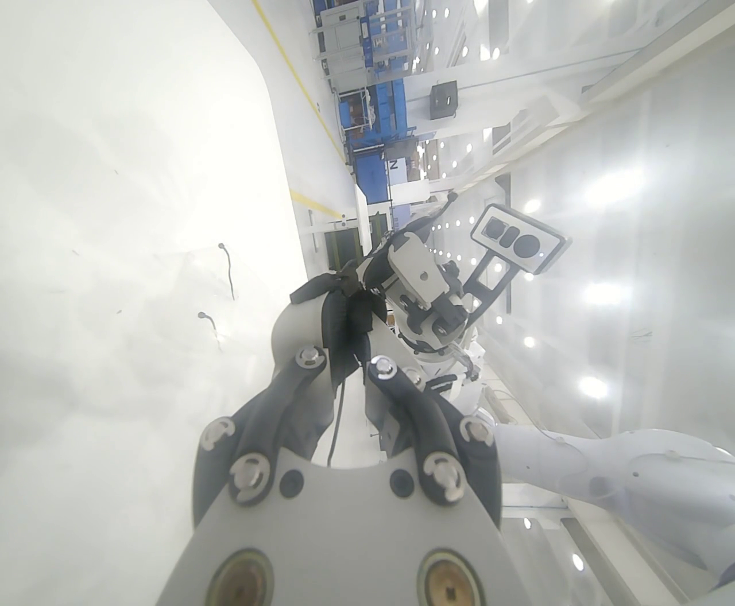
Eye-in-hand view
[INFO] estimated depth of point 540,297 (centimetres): 477
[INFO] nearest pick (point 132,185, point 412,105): point 132,185
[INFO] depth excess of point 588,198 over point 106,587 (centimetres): 379
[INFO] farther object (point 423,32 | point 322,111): point 423,32
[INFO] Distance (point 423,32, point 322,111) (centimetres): 280
